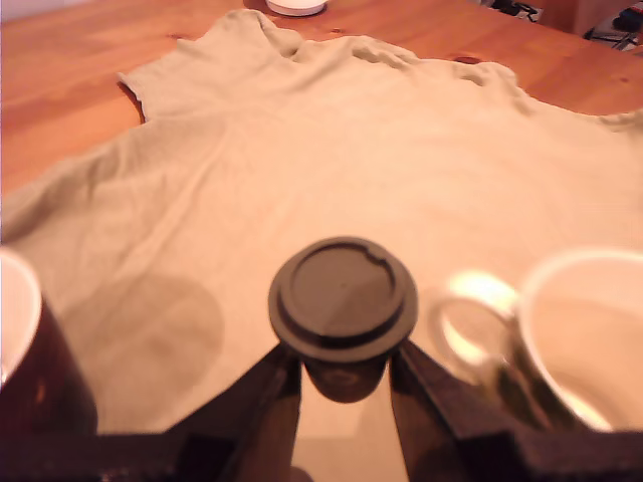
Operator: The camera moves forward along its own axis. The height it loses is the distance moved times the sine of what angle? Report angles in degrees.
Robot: 46 deg
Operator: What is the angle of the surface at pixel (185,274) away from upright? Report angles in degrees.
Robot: 89 deg
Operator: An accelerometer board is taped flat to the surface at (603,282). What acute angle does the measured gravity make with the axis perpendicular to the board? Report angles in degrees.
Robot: 76 deg
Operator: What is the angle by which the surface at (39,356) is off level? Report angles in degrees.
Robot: 86 deg
